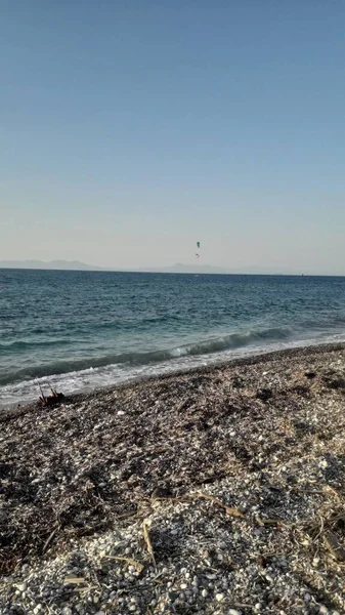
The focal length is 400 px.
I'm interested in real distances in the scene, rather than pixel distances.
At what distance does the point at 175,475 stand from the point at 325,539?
3255 millimetres

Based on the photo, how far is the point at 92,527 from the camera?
6.60 meters

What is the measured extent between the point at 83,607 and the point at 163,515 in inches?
78.7

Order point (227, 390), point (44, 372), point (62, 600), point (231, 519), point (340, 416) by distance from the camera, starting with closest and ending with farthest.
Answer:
point (62, 600) < point (231, 519) < point (340, 416) < point (227, 390) < point (44, 372)

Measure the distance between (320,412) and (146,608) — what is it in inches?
315

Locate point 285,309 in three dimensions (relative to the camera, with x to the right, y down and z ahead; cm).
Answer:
(1478, 20, 5212)

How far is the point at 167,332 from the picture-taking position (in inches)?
1230

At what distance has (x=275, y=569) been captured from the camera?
17.1 feet

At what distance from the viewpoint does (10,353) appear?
75.3 ft

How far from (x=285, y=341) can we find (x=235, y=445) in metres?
20.6

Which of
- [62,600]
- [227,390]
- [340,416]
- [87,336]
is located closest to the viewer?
[62,600]

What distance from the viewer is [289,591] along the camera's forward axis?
487cm

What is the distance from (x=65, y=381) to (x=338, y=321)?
3204 cm

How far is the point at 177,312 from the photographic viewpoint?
45.1m

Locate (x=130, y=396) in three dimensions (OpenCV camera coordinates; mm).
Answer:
(-1484, 3131, 14047)

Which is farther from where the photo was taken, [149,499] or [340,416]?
[340,416]

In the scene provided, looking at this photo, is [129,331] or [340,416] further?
[129,331]

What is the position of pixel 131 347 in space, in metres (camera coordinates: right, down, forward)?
(-2.58, 2.55, 25.03)

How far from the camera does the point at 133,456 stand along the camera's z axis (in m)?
9.14

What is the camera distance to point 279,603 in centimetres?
471

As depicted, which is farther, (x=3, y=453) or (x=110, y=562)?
(x=3, y=453)

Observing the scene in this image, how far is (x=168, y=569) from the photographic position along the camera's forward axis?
5.24 meters

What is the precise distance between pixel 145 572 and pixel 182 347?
1988 cm
